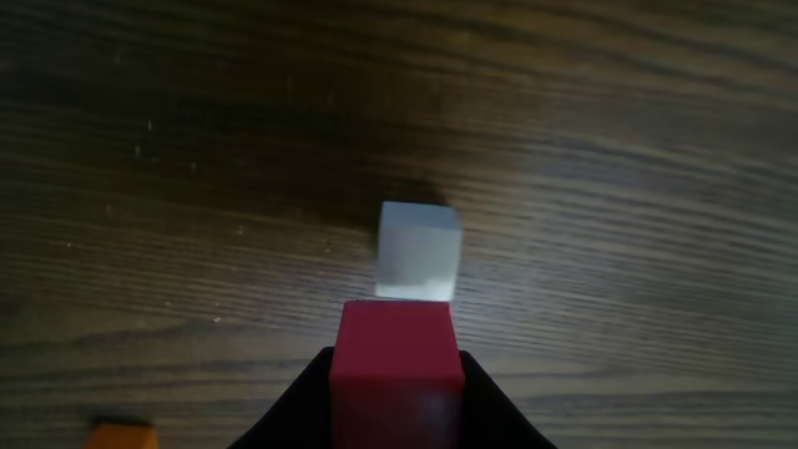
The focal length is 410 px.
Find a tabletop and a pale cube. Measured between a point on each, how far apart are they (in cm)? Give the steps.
Tabletop: at (624, 149), depth ≈ 14.5 cm
Pale cube: at (418, 250), depth ≈ 12.8 cm
Offset in the image plane ≈ 8.3 cm
Depth offset = 14.5 - 12.8 = 1.7 cm
Straight-line distance = √(offset in the image plane² + depth offset²) = √(8.3² + 1.7²) = 8.5 cm
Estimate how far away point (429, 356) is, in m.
0.086
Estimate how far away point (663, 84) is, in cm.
13.7
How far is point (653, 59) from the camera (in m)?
0.135
